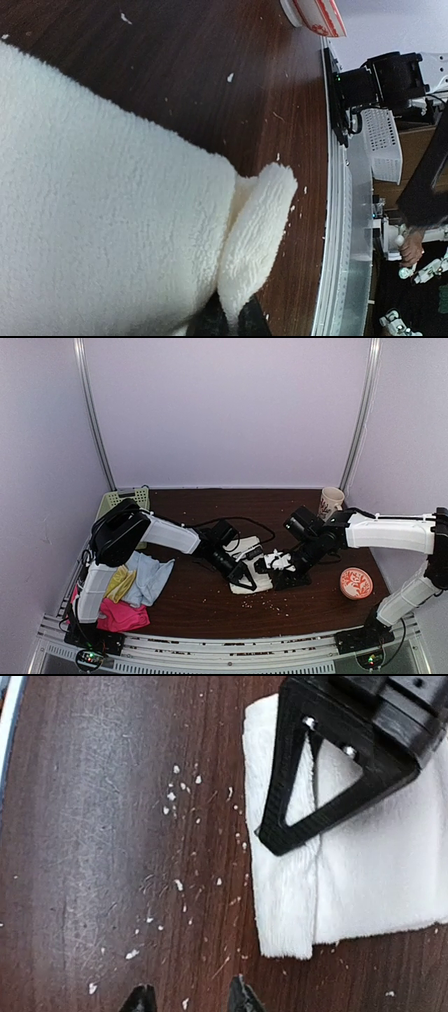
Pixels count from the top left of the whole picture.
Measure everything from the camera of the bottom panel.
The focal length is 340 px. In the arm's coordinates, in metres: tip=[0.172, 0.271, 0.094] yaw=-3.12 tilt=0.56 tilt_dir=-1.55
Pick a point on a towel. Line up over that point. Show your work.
Towel: pixel (385, 865)
Going straight down, the gripper lands at: (193, 942)
Gap right in the picture ≈ 0.103 m
Gap up in the picture ≈ 0.037 m
Picture right, in the arm's axes = (cos(yaw), sin(yaw)) = (cos(-3.12), sin(-3.12)) = (-1.000, -0.022)
Picture up, in the arm's axes = (-sin(yaw), cos(yaw)) = (0.022, -1.000)
Move = gap right × picture right + gap up × picture up = 0.103 × (-1.000, -0.022) + 0.037 × (0.022, -1.000) = (-0.102, -0.039) m
Target = tip + move = (0.172, 0.271) + (-0.102, -0.039) = (0.070, 0.232) m
Length of the move = √((-0.102)² + (-0.039)²) = 0.109 m
Lined up already (within 0.02 m)? 0.109 ≥ 0.02, so no
